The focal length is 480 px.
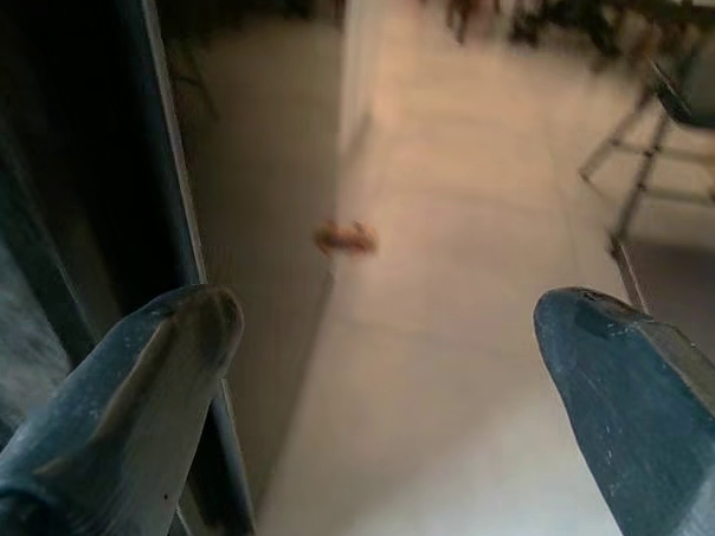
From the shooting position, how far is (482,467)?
34.22 inches

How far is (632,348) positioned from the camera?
0.072m

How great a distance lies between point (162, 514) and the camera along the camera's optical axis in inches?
2.75

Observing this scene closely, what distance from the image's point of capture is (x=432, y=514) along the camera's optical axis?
81.3cm

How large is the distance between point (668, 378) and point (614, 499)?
0.077ft

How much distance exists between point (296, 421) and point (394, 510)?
232mm

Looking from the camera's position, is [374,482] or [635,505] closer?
[635,505]

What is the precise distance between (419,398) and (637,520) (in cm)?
92.1

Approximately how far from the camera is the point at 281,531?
2.570 ft

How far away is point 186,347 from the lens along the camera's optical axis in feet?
0.254

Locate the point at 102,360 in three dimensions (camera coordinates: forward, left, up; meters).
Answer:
(0.067, 0.036, -0.013)

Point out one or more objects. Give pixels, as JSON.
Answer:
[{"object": "dark panel", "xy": [79, 218]}]

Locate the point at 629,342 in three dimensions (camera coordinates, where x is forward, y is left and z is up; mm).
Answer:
(73, -41, -11)

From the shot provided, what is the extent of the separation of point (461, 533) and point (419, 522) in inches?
2.71

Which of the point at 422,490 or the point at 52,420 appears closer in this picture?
the point at 52,420

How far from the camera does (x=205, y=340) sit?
0.285ft

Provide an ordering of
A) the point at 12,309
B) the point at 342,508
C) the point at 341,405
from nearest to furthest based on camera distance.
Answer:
1. the point at 12,309
2. the point at 342,508
3. the point at 341,405

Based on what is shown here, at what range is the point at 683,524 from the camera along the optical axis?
64mm
